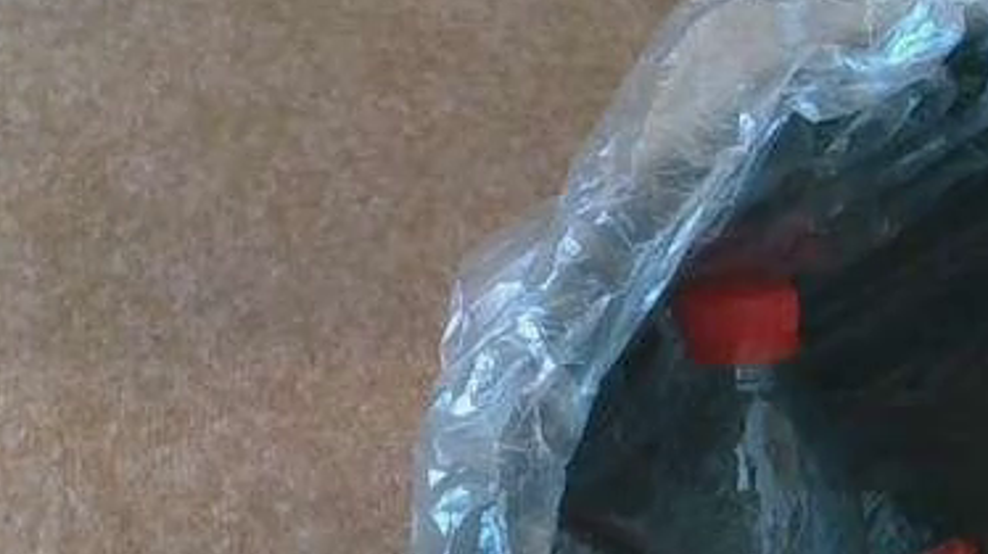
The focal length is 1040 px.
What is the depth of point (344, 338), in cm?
43.8
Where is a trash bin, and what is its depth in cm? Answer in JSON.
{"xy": [960, 122], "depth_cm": 18.7}
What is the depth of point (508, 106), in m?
0.49
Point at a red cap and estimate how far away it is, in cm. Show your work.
Pixel: (735, 320)
Opposite edges: (737, 280), (737, 362)
Span in the image = 362 - 280 = 82 px
Real span ≈ 1.7 cm
Depth = focal length · real span / span in the image = 1040 · 1.7 / 82 = 21.6 cm
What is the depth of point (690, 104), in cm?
16.1
